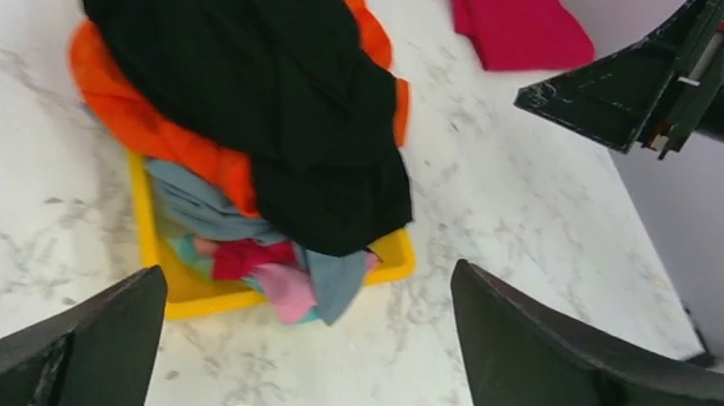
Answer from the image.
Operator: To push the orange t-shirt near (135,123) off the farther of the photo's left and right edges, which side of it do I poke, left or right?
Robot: left
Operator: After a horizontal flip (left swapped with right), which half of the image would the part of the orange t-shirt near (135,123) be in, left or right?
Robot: right
